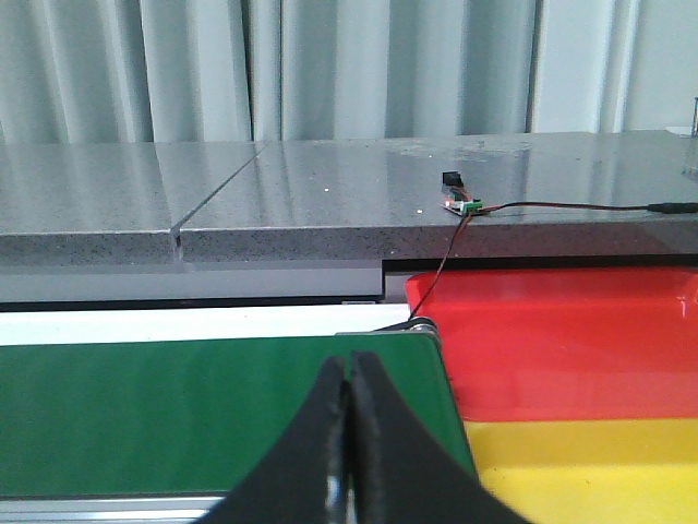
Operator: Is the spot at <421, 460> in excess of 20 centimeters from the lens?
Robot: no
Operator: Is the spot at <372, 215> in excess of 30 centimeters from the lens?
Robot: yes
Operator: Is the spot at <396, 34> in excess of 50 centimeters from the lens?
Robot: yes
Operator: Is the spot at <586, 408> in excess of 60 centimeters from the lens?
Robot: no
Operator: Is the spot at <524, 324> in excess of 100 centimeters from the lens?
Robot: no
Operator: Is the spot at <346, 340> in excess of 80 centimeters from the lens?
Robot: no
